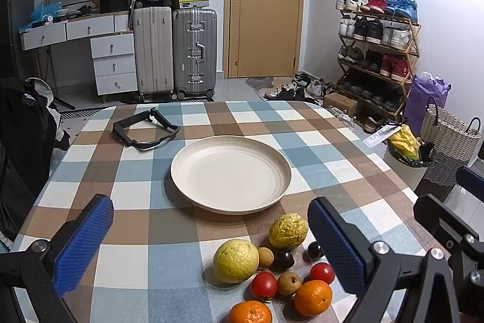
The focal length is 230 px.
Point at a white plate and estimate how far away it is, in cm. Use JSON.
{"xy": [225, 174], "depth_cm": 39.0}
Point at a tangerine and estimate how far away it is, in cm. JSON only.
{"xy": [250, 318], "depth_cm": 15.4}
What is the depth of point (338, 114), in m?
1.422
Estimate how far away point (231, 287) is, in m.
0.214
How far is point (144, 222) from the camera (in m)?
0.295
